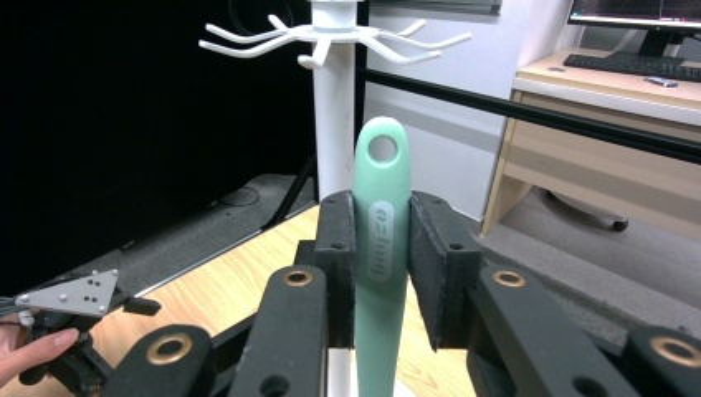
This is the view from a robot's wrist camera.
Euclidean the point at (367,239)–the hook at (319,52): 7.4 centimeters.
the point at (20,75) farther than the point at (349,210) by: 90.2 centimeters.
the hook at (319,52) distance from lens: 13.4 centimeters.
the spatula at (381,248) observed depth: 10.8 centimeters.
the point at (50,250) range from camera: 122.9 centimeters.
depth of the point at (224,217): 173.2 centimeters.
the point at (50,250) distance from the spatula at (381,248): 153.9 centimeters.
